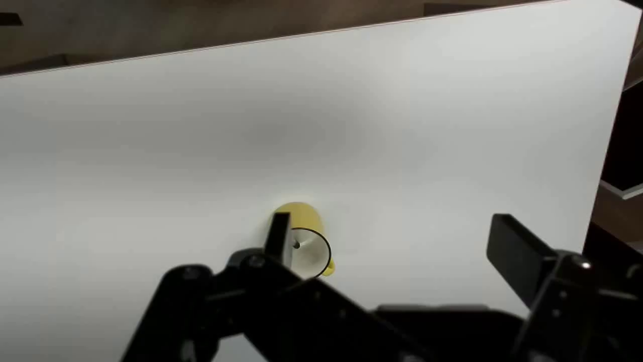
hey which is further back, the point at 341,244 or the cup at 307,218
Looks like the point at 341,244.
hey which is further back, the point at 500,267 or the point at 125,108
Looks like the point at 125,108.
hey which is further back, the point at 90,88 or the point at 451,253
Looks like the point at 451,253.
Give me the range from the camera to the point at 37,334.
Estimated at 64.4 cm.
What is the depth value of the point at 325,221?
Estimated at 61.6 cm.
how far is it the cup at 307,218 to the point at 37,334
I'd say 52.7 cm.
